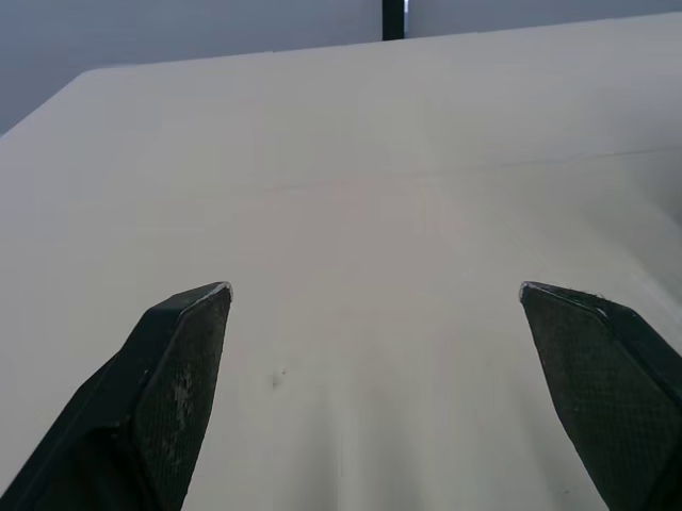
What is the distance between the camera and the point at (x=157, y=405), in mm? 62 mm
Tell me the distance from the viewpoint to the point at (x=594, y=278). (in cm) 20.7 cm
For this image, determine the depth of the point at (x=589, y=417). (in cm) 7.4 cm
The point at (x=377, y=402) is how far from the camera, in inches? 6.5 in
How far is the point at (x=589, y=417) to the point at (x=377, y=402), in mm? 100 mm
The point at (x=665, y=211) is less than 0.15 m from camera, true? no
